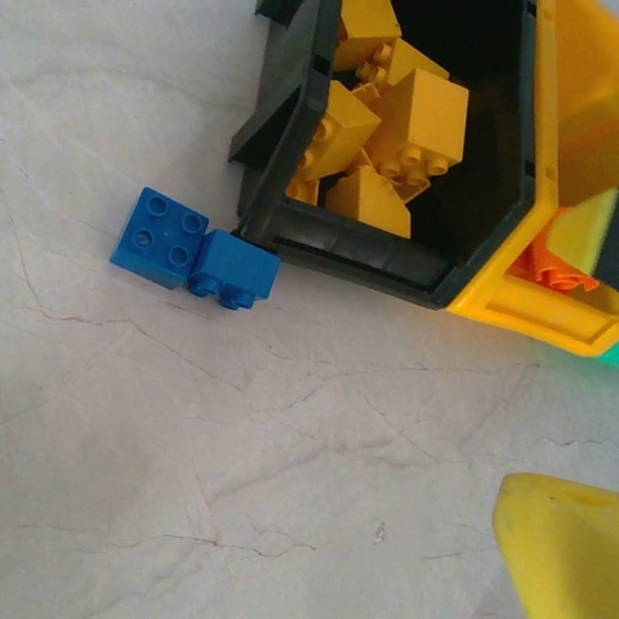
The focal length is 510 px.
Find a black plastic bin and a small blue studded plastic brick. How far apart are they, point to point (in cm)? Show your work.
Black plastic bin: pixel (482, 39), depth ≈ 26.2 cm
Small blue studded plastic brick: pixel (161, 237), depth ≈ 21.1 cm
Gap across the image ≈ 19.5 cm
Depth gap = 26.2 - 21.1 = 5.1 cm
Straight-line distance = sqrt(gap across the image^2 + depth gap^2) = sqrt(19.5^2 + 5.1^2) = 20.2 cm
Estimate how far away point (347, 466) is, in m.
0.252
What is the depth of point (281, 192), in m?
0.204
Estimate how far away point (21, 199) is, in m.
0.209
